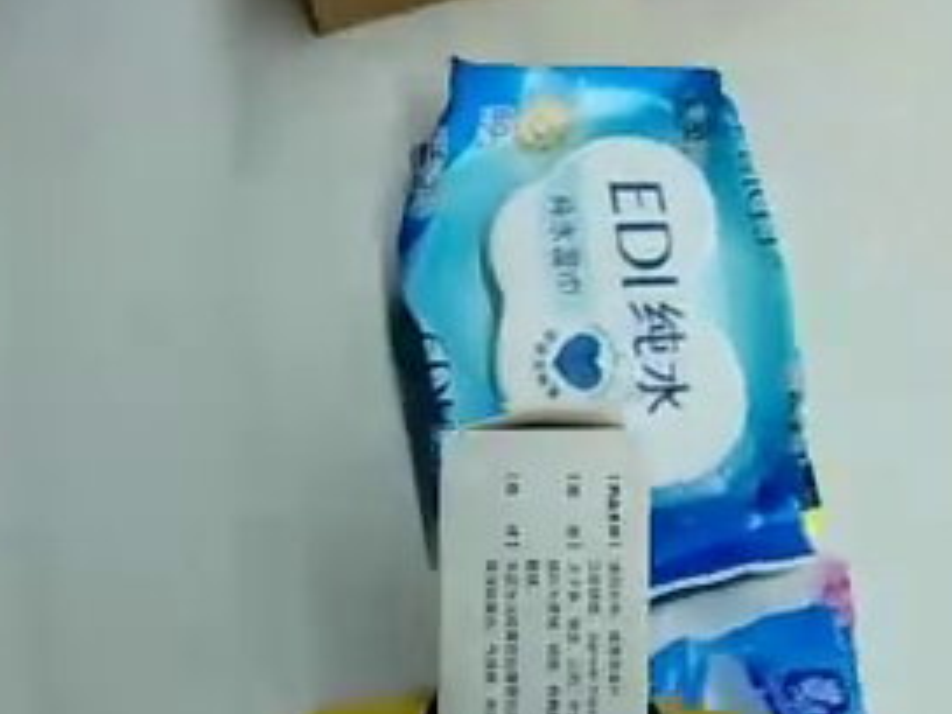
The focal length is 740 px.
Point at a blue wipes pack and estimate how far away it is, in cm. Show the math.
Position in the image: (589, 246)
Edges: (418, 346), (786, 295)
Apparent size = sqrt((786 - 418)^2 + (346 - 295)^2) = 372 px
Actual size ≈ 11.3 cm
Distance = focal length * actual size / apparent size = 740 * 11.3 / 372 = 22.5 cm
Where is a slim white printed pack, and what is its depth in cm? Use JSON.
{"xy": [540, 498], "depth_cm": 9.5}
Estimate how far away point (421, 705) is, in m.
0.09
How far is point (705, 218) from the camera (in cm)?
22.7
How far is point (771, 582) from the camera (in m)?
0.19
